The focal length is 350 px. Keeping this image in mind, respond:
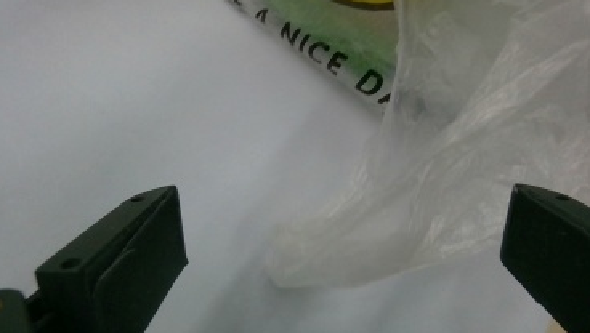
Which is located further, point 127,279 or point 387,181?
point 387,181

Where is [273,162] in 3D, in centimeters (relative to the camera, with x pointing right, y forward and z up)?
(-1.1, 18.0, 0.2)

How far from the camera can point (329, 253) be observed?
0.482 feet

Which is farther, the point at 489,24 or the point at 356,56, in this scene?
the point at 356,56

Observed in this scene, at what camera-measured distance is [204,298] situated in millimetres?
140

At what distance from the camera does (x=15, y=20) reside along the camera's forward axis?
0.201 meters

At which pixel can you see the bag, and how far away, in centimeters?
(321, 256), 14.8 centimeters

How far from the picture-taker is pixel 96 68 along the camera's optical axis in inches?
7.61

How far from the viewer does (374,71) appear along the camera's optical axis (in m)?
0.213

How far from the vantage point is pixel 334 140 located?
193mm

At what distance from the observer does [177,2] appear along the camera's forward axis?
22.9 centimetres

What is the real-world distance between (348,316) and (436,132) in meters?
0.096

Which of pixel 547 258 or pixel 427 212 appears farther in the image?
pixel 427 212

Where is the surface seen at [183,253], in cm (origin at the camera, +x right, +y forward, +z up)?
(-3.0, 9.5, -2.4)

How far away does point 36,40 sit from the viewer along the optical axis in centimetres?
19.6

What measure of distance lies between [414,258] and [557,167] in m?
0.088

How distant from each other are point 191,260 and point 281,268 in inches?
1.51

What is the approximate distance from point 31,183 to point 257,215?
0.099m
